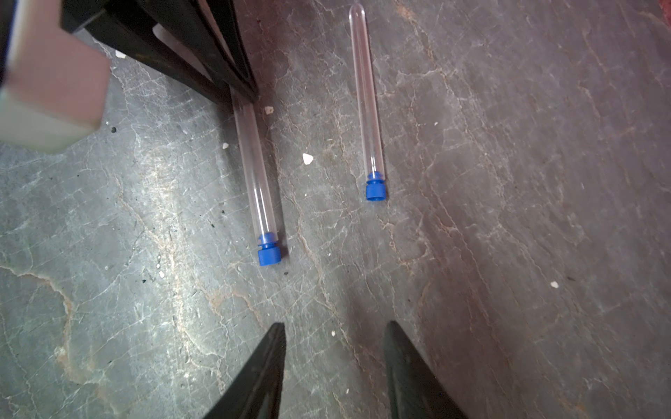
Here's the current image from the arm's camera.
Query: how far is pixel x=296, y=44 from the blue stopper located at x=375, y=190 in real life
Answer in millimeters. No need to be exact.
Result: 137 mm
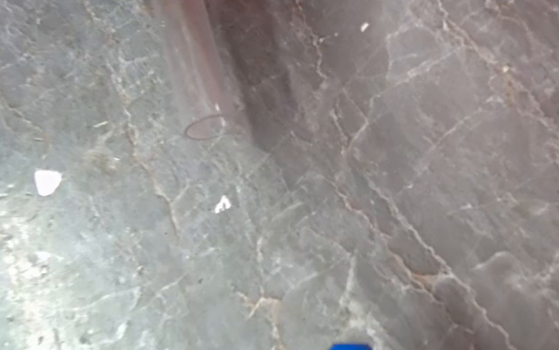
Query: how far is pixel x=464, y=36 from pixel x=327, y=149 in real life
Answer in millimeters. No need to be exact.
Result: 67 mm
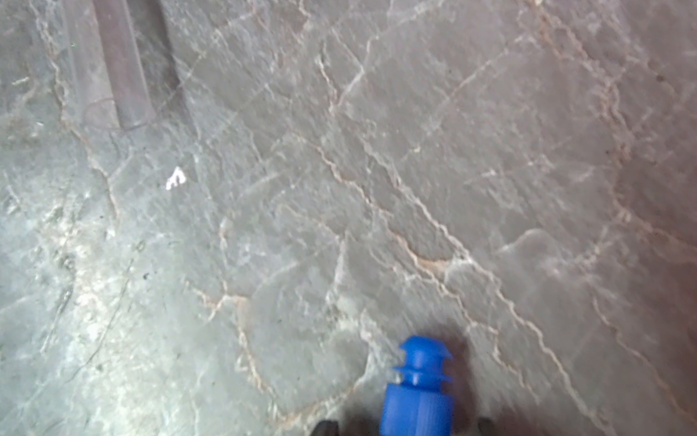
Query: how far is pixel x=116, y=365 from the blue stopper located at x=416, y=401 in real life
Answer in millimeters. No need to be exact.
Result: 73 mm
